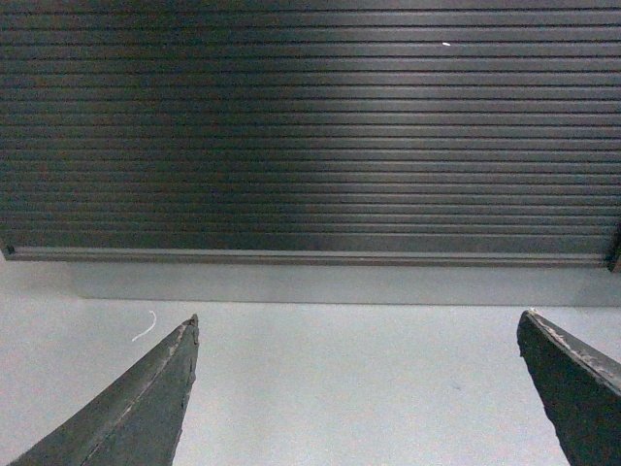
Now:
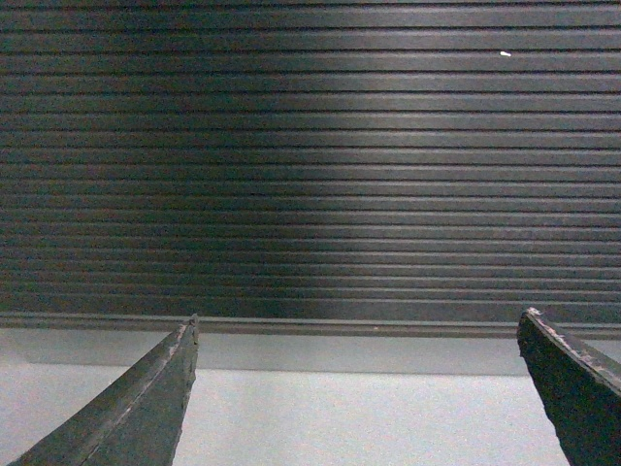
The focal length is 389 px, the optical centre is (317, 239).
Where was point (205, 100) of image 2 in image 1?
[241, 77]
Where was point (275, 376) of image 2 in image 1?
[286, 306]
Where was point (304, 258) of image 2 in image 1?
[311, 199]
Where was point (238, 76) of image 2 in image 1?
[265, 60]
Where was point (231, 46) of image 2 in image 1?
[261, 38]
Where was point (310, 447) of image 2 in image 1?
[315, 352]
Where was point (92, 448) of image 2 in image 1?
on the gripper
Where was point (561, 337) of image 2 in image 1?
on the gripper
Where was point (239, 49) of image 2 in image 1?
[266, 40]
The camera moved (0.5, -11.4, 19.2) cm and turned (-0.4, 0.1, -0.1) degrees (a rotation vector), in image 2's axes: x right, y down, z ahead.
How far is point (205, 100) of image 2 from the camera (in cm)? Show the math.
In image 1: (241, 77)
Lens distortion: small
Corrected for the turn = (241, 77) rotated by (0.4, -0.1, 0.1) degrees = (240, 74)
Parallax in x = 240 - 205 = 35 px
Pixels from centre = 240 - 317 = -77 px
Depth = (focal length · move right - pixels from centre · move ahead) / parallax = (389 · 0.5 - (-77) · 19.2) / 35 = (194.5 - (-1478.4)) / 35 = 1672.9 / 35 = 47.8 cm
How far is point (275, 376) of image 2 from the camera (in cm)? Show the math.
In image 1: (286, 306)
Lens distortion: small
Corrected for the turn = (286, 306) rotated by (0.4, -0.1, 0.1) degrees = (285, 303)
Parallax in y = 303 - 376 = -73 px
Pixels from centre = 303 - 239 = 64 px
Depth = (focal length · move down - pixels from centre · move ahead) / parallax = (389 · (-11.4) - 64 · 19.2) / (-73) = (-4434.6 - 1228.8) / (-73) = -5663.4 / (-73) = 77.6 cm
